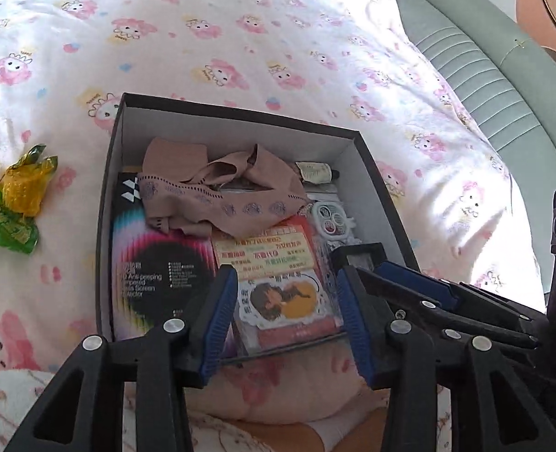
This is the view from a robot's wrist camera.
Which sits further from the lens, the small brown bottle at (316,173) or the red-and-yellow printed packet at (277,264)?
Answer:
In terms of distance to the camera, between the red-and-yellow printed packet at (277,264) and the small brown bottle at (316,173) the larger belongs to the small brown bottle.
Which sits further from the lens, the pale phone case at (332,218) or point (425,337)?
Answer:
In terms of distance to the camera, between point (425,337) and the pale phone case at (332,218) the larger belongs to the pale phone case at (332,218).
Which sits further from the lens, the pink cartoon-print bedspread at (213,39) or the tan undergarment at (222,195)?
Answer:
In terms of distance to the camera, between the tan undergarment at (222,195) and the pink cartoon-print bedspread at (213,39) the larger belongs to the pink cartoon-print bedspread.
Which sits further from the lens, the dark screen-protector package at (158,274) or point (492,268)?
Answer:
In terms of distance to the camera, between point (492,268) and the dark screen-protector package at (158,274) the larger belongs to point (492,268).
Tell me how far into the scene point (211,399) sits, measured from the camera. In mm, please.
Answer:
The range from the camera to point (211,399) is 225 millimeters.
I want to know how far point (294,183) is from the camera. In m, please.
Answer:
From the lens, point (294,183) is about 0.329 meters away.
